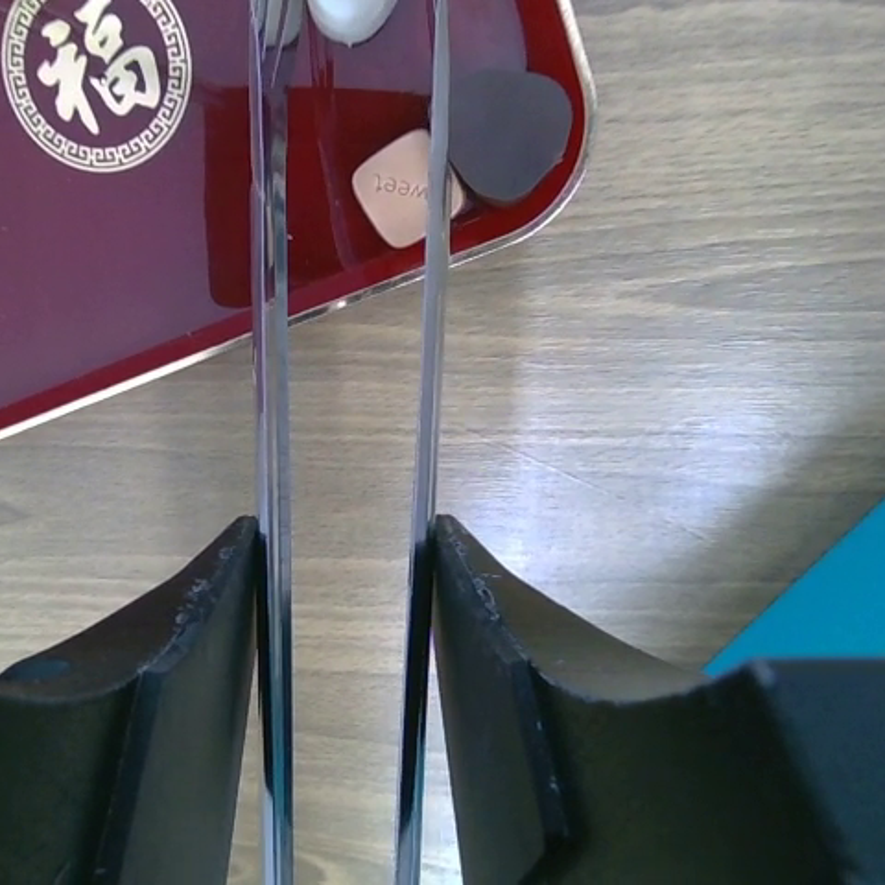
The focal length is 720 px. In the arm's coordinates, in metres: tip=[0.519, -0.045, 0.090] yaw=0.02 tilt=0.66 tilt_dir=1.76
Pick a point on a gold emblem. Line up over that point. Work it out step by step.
Gold emblem: at (94, 72)
Going straight down, the gripper lands at: (378, 450)
Gap right in the picture ≈ -0.079 m
Gap up in the picture ≈ 0.108 m
Picture right, in the arm's axes = (cos(yaw), sin(yaw)) = (cos(0.02), sin(0.02)) = (1.000, 0.020)
Picture up, in the arm's axes = (-sin(yaw), cos(yaw)) = (-0.020, 1.000)
Move = gap right × picture right + gap up × picture up = -0.079 × (1.000, 0.020) + 0.108 × (-0.020, 1.000) = (-0.081, 0.106) m
Target = tip + move = (0.519, -0.045) + (-0.081, 0.106) = (0.438, 0.061) m
Length of the move = √((-0.081)² + 0.106²) = 0.133 m
Lined up before the move (within 0.02 m)? 0.133 ≥ 0.02, so no
